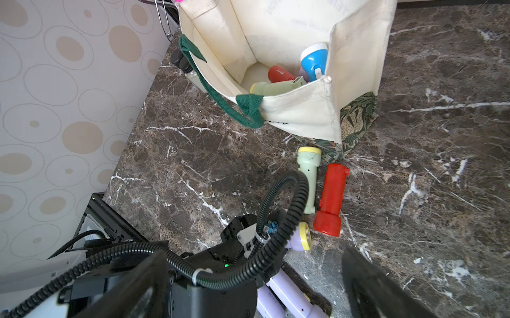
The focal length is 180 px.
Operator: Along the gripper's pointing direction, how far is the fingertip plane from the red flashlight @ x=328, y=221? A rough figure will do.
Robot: roughly 17cm
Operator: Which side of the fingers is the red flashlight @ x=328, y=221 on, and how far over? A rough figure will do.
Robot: right 13cm
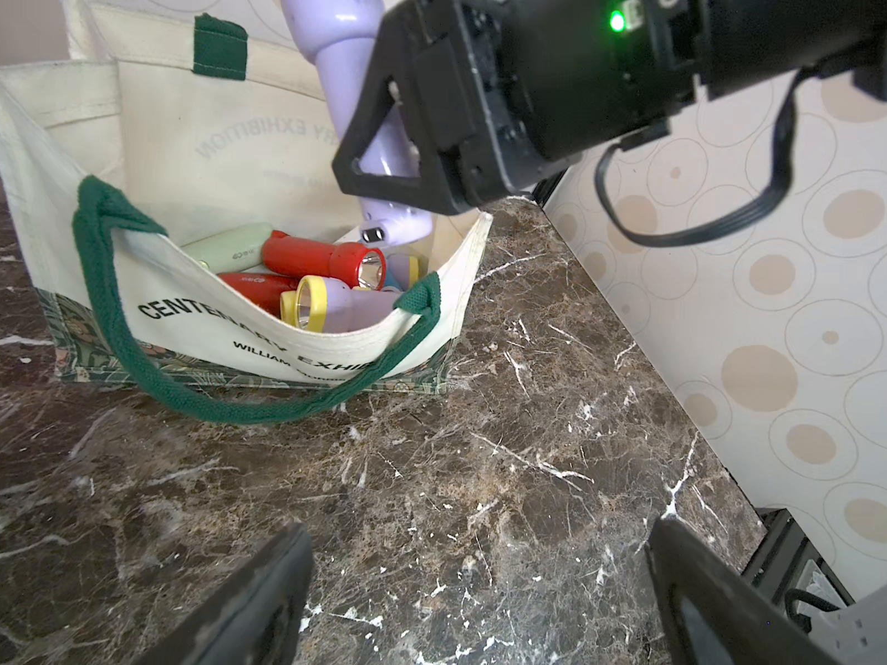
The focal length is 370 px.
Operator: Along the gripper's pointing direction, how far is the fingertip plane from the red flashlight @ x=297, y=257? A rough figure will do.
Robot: roughly 28cm
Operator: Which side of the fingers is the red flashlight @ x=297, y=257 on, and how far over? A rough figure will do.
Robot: left 17cm
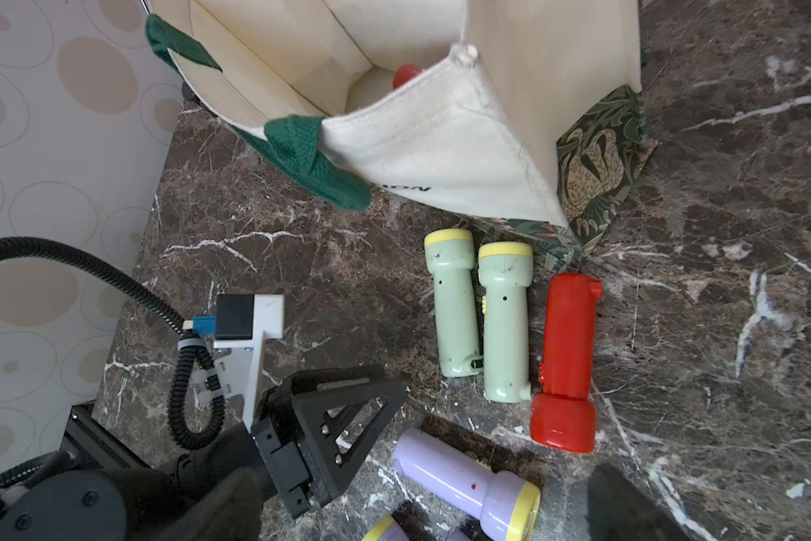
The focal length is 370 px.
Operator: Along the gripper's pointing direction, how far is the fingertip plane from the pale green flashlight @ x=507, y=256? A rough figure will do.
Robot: roughly 21cm
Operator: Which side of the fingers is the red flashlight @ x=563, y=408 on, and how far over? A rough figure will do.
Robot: right 10cm
